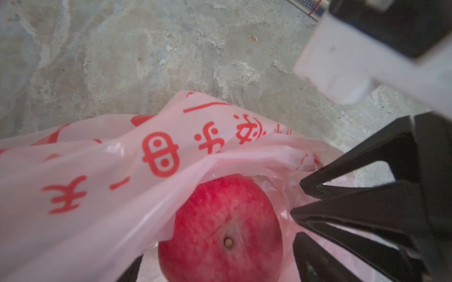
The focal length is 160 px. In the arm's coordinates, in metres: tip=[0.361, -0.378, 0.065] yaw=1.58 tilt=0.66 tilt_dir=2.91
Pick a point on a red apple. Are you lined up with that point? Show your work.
Red apple: pixel (225, 199)
Spot straight below the gripper: (220, 236)
Gap right in the image ≈ 0.002 m
Gap up in the image ≈ 0.021 m
Image right, in the arm's axes = (cos(yaw), sin(yaw)) = (cos(1.58), sin(1.58)) = (-0.009, 1.000)
Image up, in the arm's axes = (-sin(yaw), cos(yaw)) = (-1.000, -0.009)
Move = gap right × image right + gap up × image up = 0.002 × (-0.009, 1.000) + 0.021 × (-1.000, -0.009) = (-0.021, 0.002) m
New position = tip + move = (0.361, -0.378) + (-0.021, 0.002) = (0.340, -0.376) m
Length of the move = √((-0.021)² + 0.002²) = 0.021 m
Lined up (within 0.02 m)? 0.021 ≥ 0.02, so no
